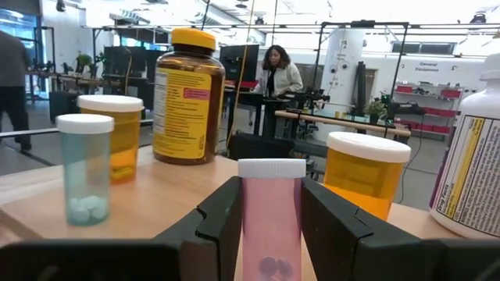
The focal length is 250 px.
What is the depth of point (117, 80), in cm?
449.2
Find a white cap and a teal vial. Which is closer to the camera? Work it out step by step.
White cap: at (272, 168), depth ≈ 9.7 cm
Teal vial: at (84, 167), depth ≈ 13.9 cm
Depths: 9.7 < 13.9
Answer: white cap
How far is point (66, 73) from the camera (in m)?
4.79
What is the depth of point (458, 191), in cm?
18.5
